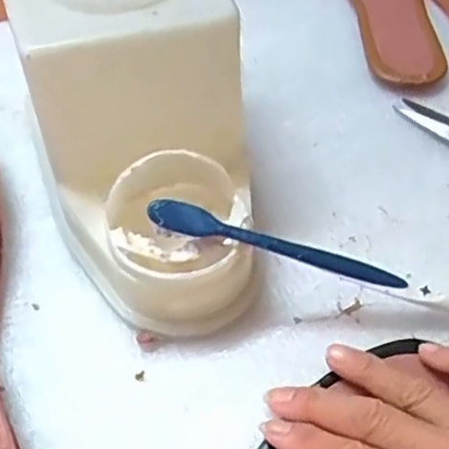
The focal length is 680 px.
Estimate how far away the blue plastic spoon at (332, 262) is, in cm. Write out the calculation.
Opposite edges: (147, 210), (402, 278)
Physical size across the line of sight ~ 12.4 cm
Size in the image = sqrt((402 - 147)**2 + (278 - 210)**2) = 264 px
Distance = focal length * physical size / size in the image = 680 * 12.4 / 264 = 31.9 cm
